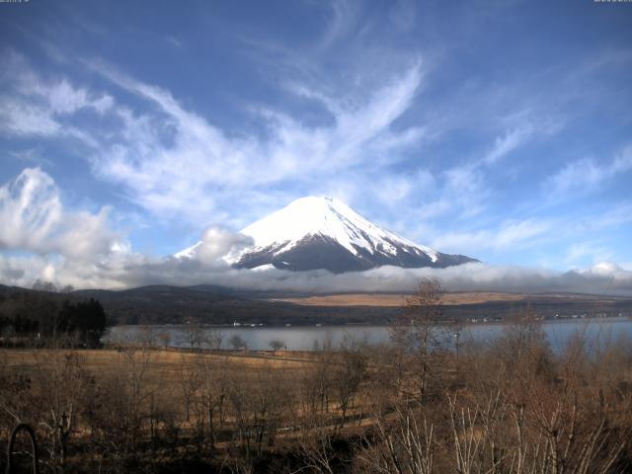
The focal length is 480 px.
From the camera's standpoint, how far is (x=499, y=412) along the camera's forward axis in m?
9.23

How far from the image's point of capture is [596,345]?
1466cm

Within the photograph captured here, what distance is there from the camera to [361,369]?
42.6 metres

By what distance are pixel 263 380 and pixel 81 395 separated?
1323 cm

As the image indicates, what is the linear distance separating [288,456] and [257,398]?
399cm

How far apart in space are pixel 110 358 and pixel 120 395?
25.4 meters

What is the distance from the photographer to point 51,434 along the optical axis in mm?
21828

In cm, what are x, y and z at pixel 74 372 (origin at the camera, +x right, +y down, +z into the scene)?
(-1189, 669, 2364)

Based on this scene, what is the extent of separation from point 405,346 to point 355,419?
13.0 meters

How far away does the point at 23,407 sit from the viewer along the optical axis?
2205 cm

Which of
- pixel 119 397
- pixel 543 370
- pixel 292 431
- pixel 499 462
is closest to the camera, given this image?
pixel 499 462

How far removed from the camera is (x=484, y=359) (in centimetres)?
2908

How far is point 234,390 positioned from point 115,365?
900cm

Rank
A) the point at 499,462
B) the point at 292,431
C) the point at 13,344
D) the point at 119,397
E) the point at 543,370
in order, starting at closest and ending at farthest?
the point at 499,462 < the point at 543,370 < the point at 119,397 < the point at 292,431 < the point at 13,344

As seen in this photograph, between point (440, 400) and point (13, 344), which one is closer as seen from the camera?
point (440, 400)

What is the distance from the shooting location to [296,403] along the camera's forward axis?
116 feet

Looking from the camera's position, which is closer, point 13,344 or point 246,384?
point 246,384

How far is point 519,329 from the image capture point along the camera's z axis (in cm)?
3875

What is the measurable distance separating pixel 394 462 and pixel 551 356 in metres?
22.4

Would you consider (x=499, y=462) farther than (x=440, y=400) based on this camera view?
No

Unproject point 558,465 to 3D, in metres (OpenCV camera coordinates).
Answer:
(2.82, 2.66, 5.59)

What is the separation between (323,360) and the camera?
4216 cm

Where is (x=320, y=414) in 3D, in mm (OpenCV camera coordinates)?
(311, 12416, 33625)
